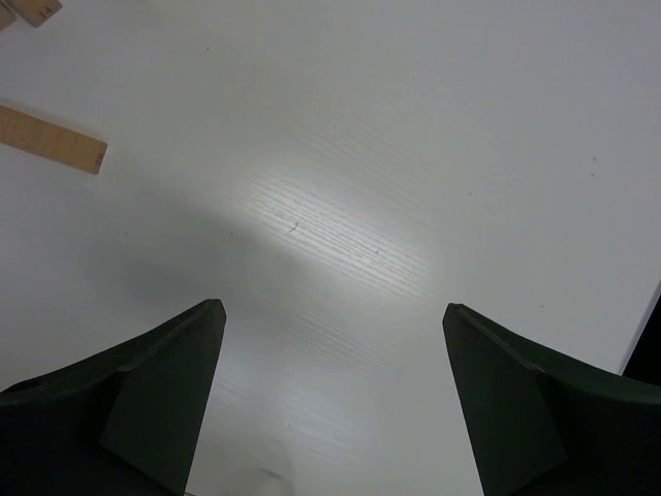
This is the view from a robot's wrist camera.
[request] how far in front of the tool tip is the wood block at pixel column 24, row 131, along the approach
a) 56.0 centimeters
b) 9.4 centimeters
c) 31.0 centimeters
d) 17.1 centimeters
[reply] d)
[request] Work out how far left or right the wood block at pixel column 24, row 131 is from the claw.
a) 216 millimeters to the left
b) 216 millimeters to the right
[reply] a)
